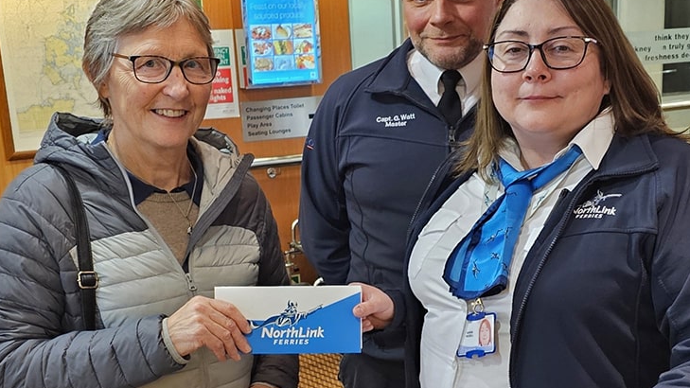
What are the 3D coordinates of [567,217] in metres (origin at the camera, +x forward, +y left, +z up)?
(1.28, -0.42, -0.04)

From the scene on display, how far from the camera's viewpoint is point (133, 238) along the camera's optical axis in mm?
1405

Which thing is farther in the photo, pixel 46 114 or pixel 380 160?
pixel 46 114

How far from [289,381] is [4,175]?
9.72 feet

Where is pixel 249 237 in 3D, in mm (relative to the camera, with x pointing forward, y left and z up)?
(1571, 216, -97)

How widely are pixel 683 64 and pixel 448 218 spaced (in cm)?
582

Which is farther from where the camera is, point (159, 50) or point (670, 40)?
point (670, 40)

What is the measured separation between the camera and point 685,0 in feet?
20.7

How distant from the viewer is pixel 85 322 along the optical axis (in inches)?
54.7

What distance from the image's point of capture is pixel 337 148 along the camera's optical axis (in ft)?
6.90

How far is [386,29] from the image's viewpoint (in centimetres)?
444

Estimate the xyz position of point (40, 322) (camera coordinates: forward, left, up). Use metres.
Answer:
(1.36, 0.59, -0.25)

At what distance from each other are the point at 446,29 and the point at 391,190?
470mm

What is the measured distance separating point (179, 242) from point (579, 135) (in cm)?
86

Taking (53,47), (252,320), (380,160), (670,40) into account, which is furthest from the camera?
(670,40)

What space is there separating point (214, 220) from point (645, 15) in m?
5.89

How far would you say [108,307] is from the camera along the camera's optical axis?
1.39 m

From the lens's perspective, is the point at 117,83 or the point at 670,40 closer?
the point at 117,83

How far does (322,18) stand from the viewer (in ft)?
14.1

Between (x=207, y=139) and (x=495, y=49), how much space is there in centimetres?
72

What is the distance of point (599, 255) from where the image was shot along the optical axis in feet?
4.07

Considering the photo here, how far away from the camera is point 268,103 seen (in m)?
4.33

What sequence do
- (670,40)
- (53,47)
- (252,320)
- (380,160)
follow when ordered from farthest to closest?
(670,40) > (53,47) > (380,160) > (252,320)
